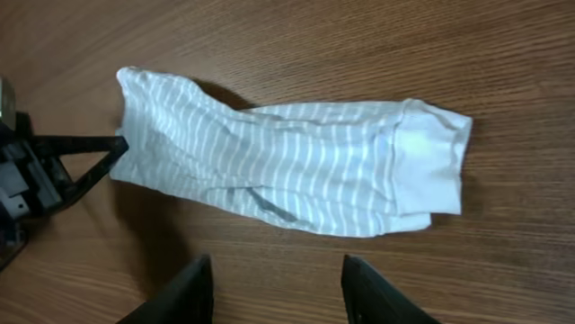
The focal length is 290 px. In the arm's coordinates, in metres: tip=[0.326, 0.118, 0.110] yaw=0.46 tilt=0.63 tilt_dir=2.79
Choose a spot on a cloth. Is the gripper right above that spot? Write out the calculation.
Cloth: pixel (342, 169)
Where the gripper would land: (361, 214)
Gap right in the picture ≈ -0.013 m
Gap up in the picture ≈ 0.030 m
Picture right, in the arm's axes = (cos(yaw), sin(yaw)) = (cos(0.46), sin(0.46)) = (0.896, 0.444)
Picture up, in the arm's axes = (-sin(yaw), cos(yaw)) = (-0.444, 0.896)
Move = gap right × picture right + gap up × picture up = -0.013 × (0.896, 0.444) + 0.030 × (-0.444, 0.896) = (-0.025, 0.021) m
New position = tip + move = (0.326, 0.118) + (-0.025, 0.021) = (0.301, 0.139) m
Distance to move = √((-0.025)² + 0.021²) = 0.033 m
Lined up (within 0.02 m)? 0.033 ≥ 0.02, so no
